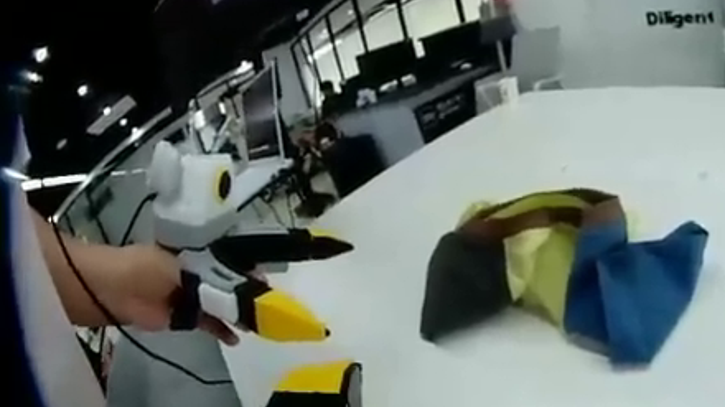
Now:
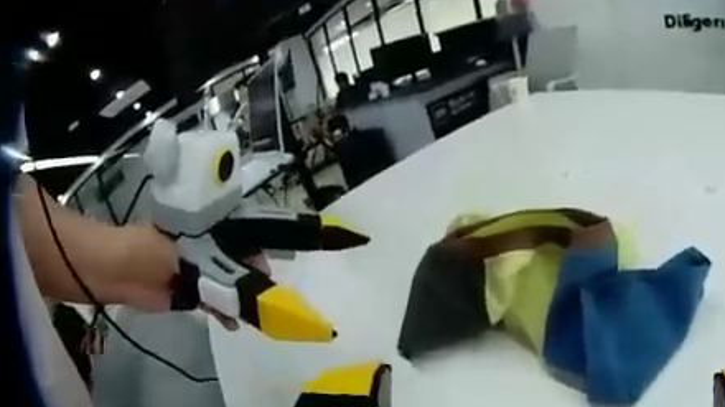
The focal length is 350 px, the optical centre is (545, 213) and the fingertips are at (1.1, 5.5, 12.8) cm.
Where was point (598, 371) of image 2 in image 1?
[616, 334]
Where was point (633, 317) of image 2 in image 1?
[644, 285]
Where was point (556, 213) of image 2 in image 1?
[566, 194]
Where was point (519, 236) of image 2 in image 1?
[536, 215]
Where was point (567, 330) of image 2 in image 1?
[584, 300]
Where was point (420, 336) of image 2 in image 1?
[443, 319]
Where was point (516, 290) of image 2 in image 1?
[535, 267]
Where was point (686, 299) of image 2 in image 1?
[689, 266]
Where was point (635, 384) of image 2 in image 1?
[649, 344]
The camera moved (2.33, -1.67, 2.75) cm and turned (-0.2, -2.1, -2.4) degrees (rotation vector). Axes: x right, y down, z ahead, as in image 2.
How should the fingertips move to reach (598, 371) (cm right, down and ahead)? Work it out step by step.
Same point in image 1: (616, 334)
Lens distortion: too large to triangulate
Depth by eye ≈ 22.2 cm
Right of the camera ≈ 3.7 cm
Down from the camera ≈ 10.9 cm
Offset = (right, down, depth) − fingertips = (3.7, 10.9, 22.2) − (1.1, 5.5, 12.8) = (2.6, 5.4, 9.4) cm
Would closing now pinch that exact spot? no
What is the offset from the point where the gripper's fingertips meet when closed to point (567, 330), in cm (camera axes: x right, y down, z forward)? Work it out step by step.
Same point in image 1: (584, 300)
Lens distortion: too large to triangulate
Depth by eye ≈ 25.3 cm
Right of the camera ≈ 1.7 cm
Down from the camera ≈ 8.8 cm
Offset = (right, down, depth) − fingertips = (1.7, 8.8, 25.3) − (1.1, 5.5, 12.8) = (0.6, 3.3, 12.5) cm
Would closing now pinch that exact spot? no
